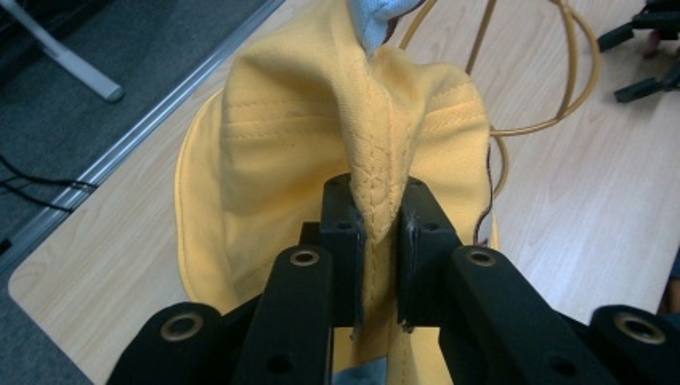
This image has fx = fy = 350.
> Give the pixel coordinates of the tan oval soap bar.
not in this picture
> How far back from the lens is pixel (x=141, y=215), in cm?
42.1
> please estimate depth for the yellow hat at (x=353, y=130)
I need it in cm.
8.8
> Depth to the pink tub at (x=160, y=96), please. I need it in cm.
no pink tub in view
